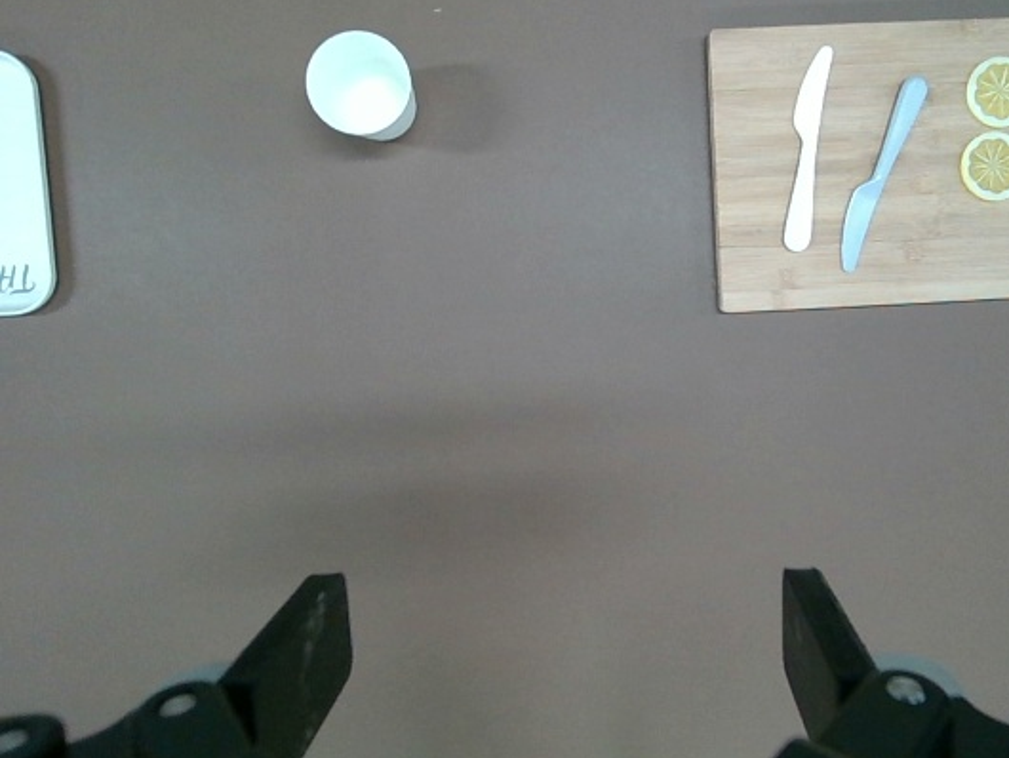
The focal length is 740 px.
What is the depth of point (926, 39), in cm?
62.0
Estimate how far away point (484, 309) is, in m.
0.635
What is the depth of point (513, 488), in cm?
64.3
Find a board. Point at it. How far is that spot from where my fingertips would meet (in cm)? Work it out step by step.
Where the fingertips would meet: at (565, 583), depth ≈ 16.4 cm
Board: at (905, 162), depth ≈ 62.5 cm
Forward = object depth − fingertip depth = 62.5 − 16.4 = 46.1 cm
Right of the fingertips ≈ 25.9 cm
Down from the fingertips ≈ -19.0 cm
Distance = √(forward² + right² + down²) = √(46.1² + 25.9² + (-19.0)²) = 56.2 cm
